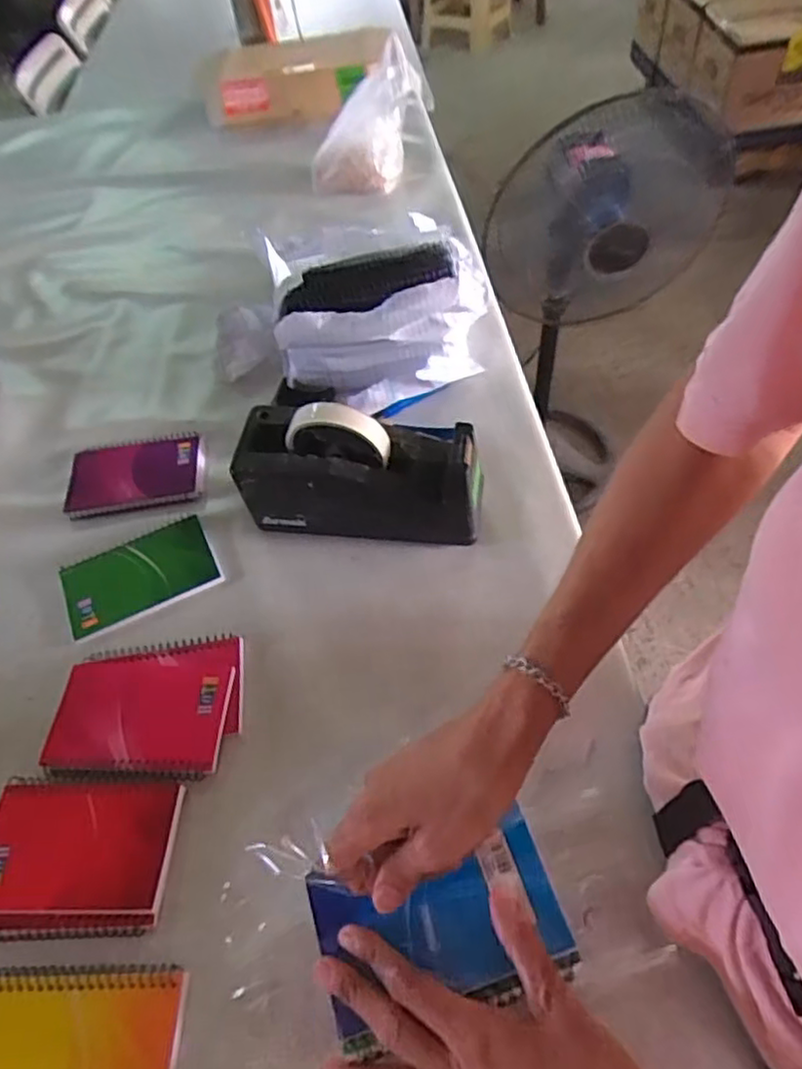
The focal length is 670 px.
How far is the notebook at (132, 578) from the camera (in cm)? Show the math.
Edge pixels: (66, 611), (213, 550)
Actual size ≈ 14.2 cm
Size in the image = √((213 − 66)² + (611 − 550)²) = 159 px
Distance = focal length × actual size / size in the image = 670 × 14.2 / 159 = 59.8 cm
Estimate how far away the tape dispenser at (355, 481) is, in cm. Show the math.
Edge pixels: (230, 464), (482, 486)
Actual size ≈ 21.6 cm
Size in the image = √((482 − 230)² + (486 − 464)²) = 253 px
Distance = focal length × actual size / size in the image = 670 × 21.6 / 253 = 57.2 cm
